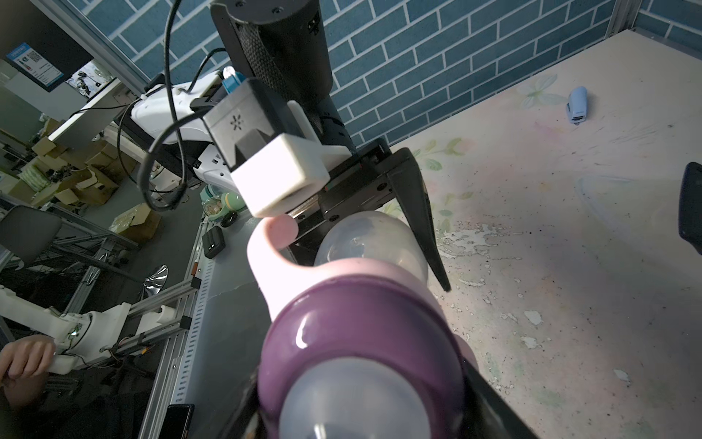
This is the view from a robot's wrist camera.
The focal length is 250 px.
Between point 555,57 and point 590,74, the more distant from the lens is point 555,57.
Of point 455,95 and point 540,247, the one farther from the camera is point 455,95.
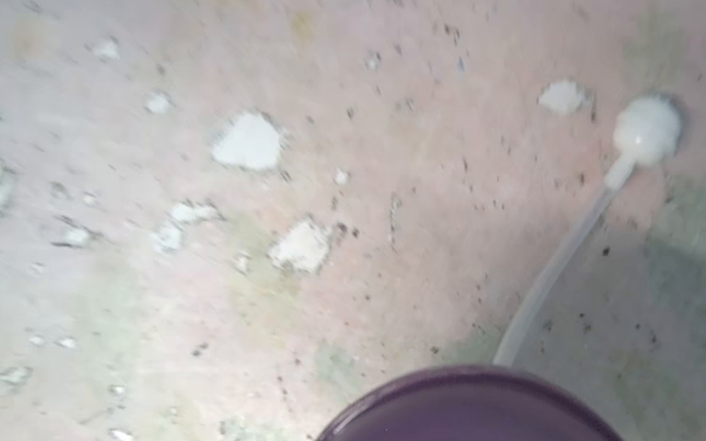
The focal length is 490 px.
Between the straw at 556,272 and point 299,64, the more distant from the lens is point 299,64.
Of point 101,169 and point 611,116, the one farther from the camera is point 101,169.
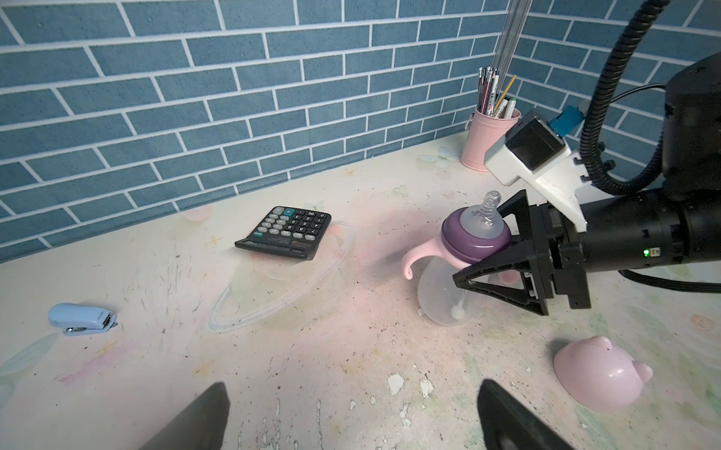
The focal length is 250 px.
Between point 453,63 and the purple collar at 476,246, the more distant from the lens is point 453,63.
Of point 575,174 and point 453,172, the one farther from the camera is point 453,172.
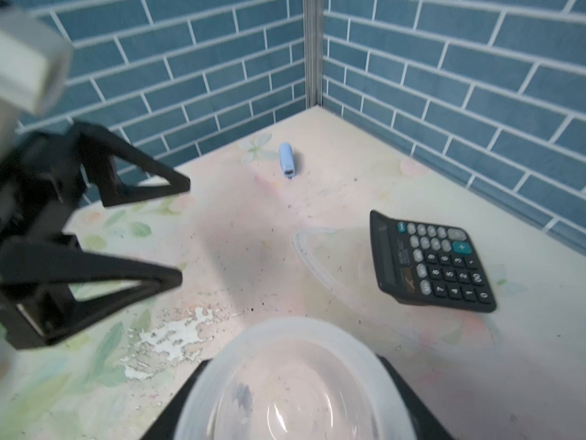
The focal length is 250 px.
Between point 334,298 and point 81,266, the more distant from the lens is point 334,298.
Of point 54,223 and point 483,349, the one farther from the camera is point 483,349.
